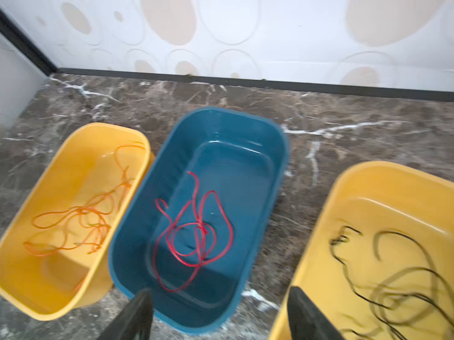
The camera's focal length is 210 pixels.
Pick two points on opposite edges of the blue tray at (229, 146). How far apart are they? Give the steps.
True span ≈ 24.4 cm
Edges: (158, 317), (235, 111)
Span in the image = √((235 − 158)² + (317 − 111)²) = 220 px
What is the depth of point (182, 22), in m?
0.37
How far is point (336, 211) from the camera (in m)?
0.26
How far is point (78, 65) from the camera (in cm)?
55.3
